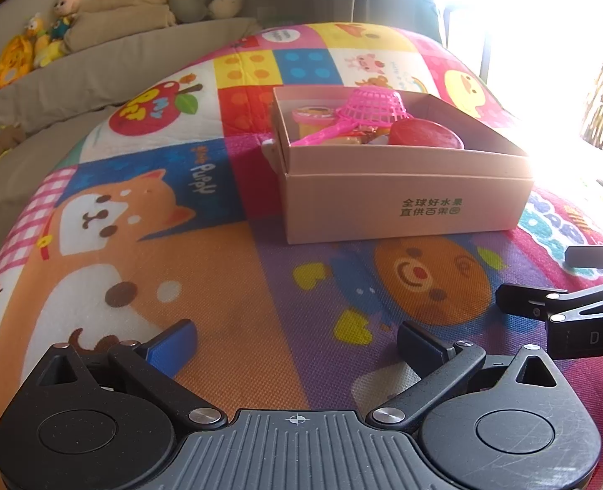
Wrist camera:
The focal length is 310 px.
| the spot at <293, 231> depth from viewpoint (cm) | 20.0 |
| depth reading for the spot at <235, 116> (cm) | 39.2 |
| the spot at <116, 174> distance from viewpoint (cm) | 30.4 |
| estimated depth of the spot at <73, 159> (cm) | 32.5 |
| depth at the spot at <299, 90> (cm) | 31.8 |
| depth reading for the spot at <71, 218> (cm) | 23.4 |
| the spot at <116, 174> → the spot at <78, 258> length (cm) | 14.8 |
| the spot at <78, 258> depth value (cm) | 19.4 |
